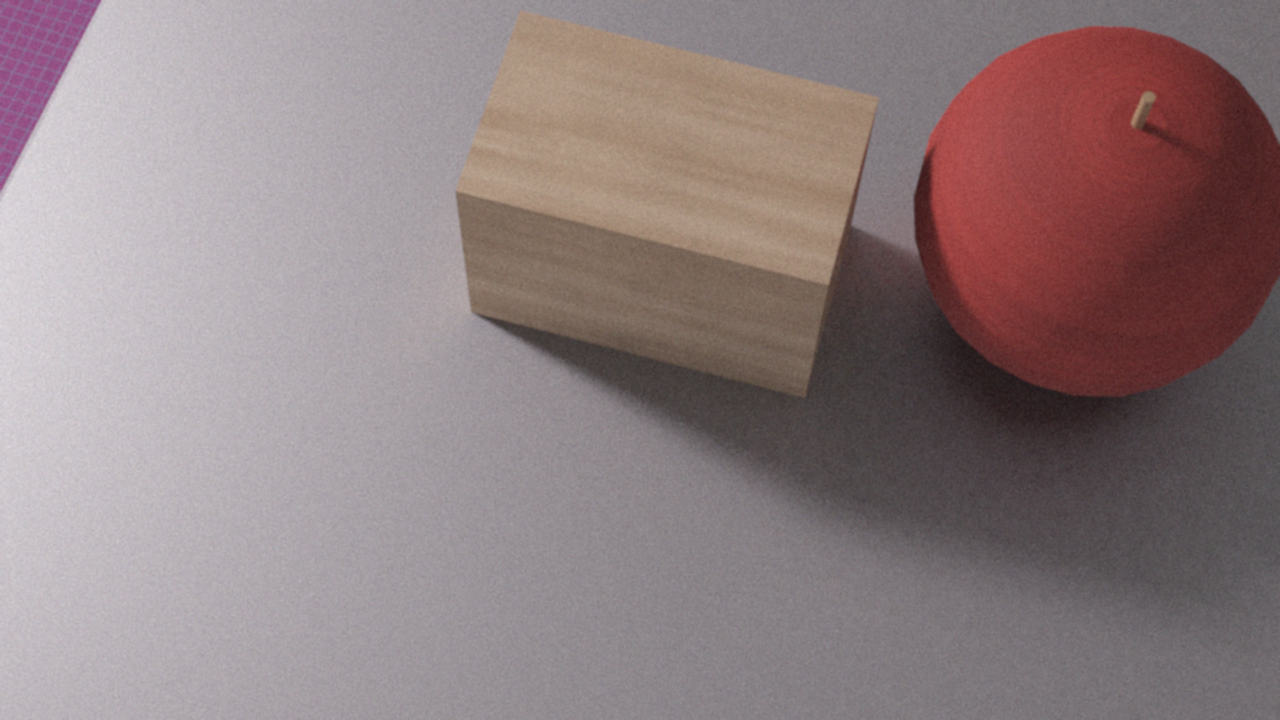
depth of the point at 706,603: 19 inches
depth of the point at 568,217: 18 inches
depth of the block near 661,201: 18 inches
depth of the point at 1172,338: 17 inches
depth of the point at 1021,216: 17 inches
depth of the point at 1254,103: 18 inches
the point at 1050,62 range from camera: 18 inches
